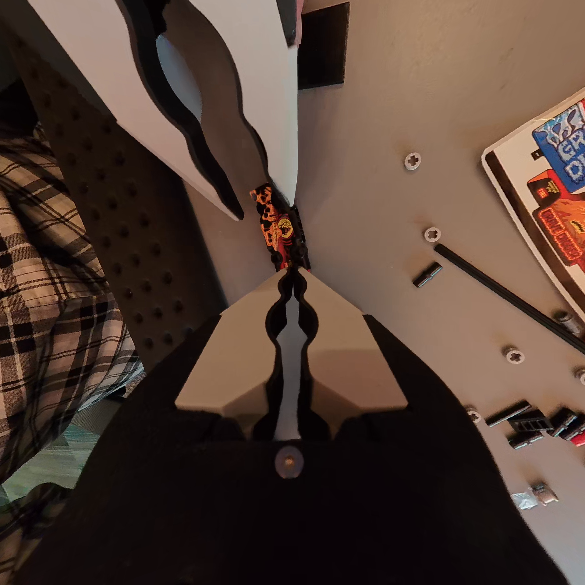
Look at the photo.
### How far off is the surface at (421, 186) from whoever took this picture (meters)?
Maybe 0.127 m.

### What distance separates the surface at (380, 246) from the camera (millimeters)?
Depth: 141 mm.

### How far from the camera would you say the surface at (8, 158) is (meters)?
Somewhere near 0.258 m.

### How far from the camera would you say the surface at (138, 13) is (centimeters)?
Depth: 7.7 cm.

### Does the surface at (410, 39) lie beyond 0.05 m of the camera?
Yes

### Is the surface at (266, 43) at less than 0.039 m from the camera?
No

